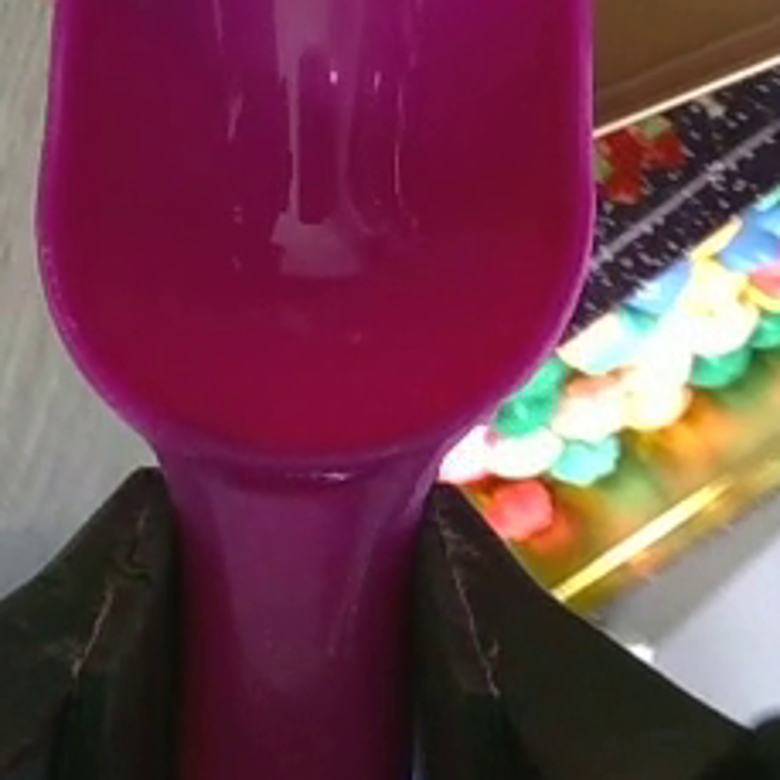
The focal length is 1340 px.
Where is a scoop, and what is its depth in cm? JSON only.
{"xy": [315, 175], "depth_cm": 12.1}
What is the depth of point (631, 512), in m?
0.438
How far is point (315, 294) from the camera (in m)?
0.120
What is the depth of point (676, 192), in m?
0.273
